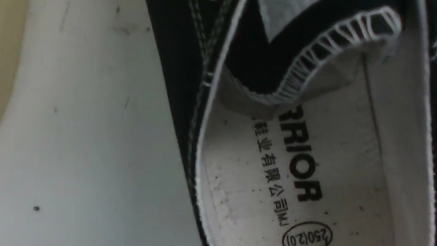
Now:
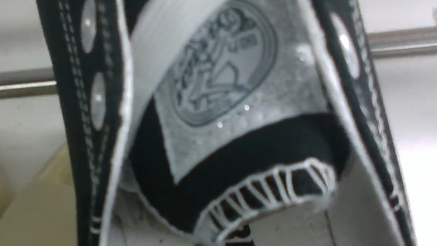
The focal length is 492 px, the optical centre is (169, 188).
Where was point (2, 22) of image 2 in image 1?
out of view
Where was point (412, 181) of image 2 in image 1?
out of view
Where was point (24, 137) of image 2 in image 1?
out of view
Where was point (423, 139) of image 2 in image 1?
out of view
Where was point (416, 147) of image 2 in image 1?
out of view
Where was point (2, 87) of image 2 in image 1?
out of view
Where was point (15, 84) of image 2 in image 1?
out of view
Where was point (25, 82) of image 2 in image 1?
out of view
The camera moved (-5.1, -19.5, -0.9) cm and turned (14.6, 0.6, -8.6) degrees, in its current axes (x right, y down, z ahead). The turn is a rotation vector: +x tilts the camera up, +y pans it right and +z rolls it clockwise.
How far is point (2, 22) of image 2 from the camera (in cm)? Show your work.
Match in image 1: out of view, so can't triangulate
Estimated depth ≈ 28.5 cm
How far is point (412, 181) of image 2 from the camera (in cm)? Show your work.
Match in image 1: out of view, so can't triangulate
Estimated depth ≈ 24.3 cm
